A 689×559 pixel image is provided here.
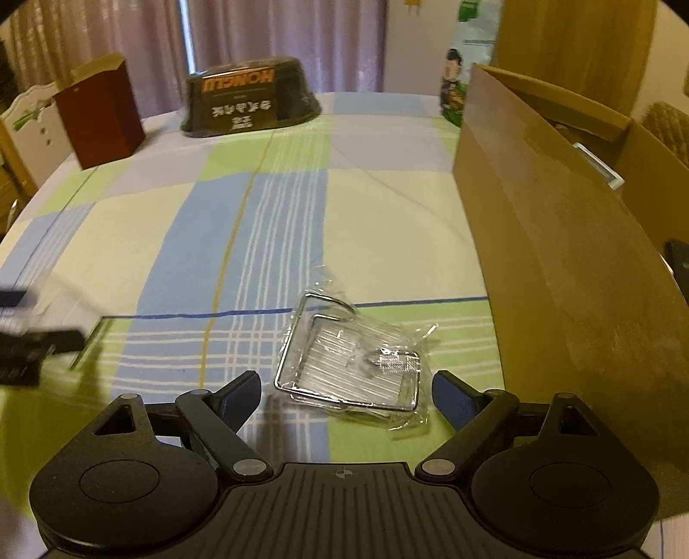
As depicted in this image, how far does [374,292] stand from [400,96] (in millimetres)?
443

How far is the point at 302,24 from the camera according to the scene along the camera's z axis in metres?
0.937

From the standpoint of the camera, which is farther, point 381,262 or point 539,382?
point 381,262

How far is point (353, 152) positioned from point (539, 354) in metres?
0.293

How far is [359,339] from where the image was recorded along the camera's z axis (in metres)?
0.194

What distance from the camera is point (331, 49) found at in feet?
3.381

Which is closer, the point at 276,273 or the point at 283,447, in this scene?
the point at 283,447

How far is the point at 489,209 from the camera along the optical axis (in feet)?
0.690

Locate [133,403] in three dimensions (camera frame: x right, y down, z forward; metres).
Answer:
(-0.059, 0.030, 0.072)

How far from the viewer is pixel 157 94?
106.7 centimetres

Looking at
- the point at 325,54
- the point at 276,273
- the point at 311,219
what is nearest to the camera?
the point at 276,273

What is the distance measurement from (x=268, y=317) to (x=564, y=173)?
0.611 feet

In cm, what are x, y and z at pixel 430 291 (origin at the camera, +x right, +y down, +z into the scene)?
(6.0, -0.4, 21.8)

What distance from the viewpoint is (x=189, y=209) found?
27.7 cm

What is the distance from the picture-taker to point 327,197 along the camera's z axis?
0.932 feet

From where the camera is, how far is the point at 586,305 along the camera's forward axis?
3.85 inches

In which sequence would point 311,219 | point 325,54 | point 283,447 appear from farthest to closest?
point 325,54 → point 311,219 → point 283,447

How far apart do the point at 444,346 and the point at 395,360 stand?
0.110 ft

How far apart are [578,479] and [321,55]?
145.4cm

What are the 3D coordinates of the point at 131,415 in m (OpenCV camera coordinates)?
(-0.057, 0.032, 0.068)

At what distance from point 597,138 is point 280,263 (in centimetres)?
35.4

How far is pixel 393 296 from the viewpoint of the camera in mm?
216
